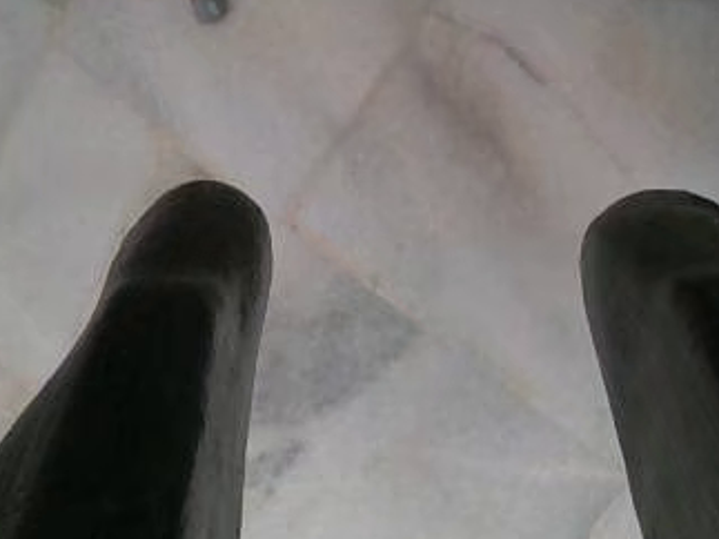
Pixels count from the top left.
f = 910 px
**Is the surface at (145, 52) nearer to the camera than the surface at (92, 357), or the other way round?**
The surface at (92, 357).

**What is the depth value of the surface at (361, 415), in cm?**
About 68.5 cm.

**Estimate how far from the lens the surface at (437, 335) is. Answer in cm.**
About 66.5 cm.

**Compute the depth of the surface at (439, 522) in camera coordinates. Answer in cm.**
About 67.3 cm.

